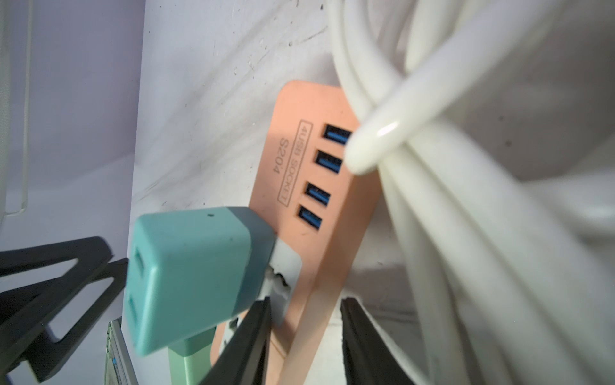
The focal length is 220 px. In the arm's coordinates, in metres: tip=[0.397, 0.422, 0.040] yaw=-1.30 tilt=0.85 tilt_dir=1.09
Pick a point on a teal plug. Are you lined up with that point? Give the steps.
Teal plug: at (196, 277)
Where the gripper would land if lowered straight down: (305, 311)
Offset right in the picture ≈ -0.011 m
Offset up in the picture ≈ 0.022 m
Picture right, in the arm's axes = (cos(yaw), sin(yaw)) = (cos(-1.30), sin(-1.30)) = (0.267, -0.964)
Picture up, in the arm's axes = (-sin(yaw), cos(yaw)) = (0.964, 0.267)
Move = offset right × picture right + offset up × picture up = -0.011 × (0.267, -0.964) + 0.022 × (0.964, 0.267) = (0.018, 0.016) m
New position = tip + move = (0.397, 0.422) + (0.018, 0.016) = (0.415, 0.438) m
Length of the move = √(0.018² + 0.016²) = 0.024 m
Lined up (within 0.02 m)? 0.024 ≥ 0.02, so no
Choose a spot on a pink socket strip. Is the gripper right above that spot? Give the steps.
Pink socket strip: at (299, 186)
Where the gripper would land if lowered straight down: (305, 311)
Offset right in the picture ≈ 0.006 m, after correcting for the viewing angle (in raw pixels, the point is left of the landing spot)
Offset up in the picture ≈ 0.050 m
Picture right, in the arm's axes = (cos(yaw), sin(yaw)) = (cos(-1.30), sin(-1.30)) = (0.267, -0.964)
Picture up, in the arm's axes = (-sin(yaw), cos(yaw)) = (0.964, 0.267)
Move = offset right × picture right + offset up × picture up = 0.006 × (0.267, -0.964) + 0.050 × (0.964, 0.267) = (0.050, 0.008) m
New position = tip + move = (0.397, 0.422) + (0.050, 0.008) = (0.447, 0.430) m
Length of the move = √(0.050² + 0.008²) = 0.051 m
Lined up (within 0.02 m)? 0.051 ≥ 0.02, so no
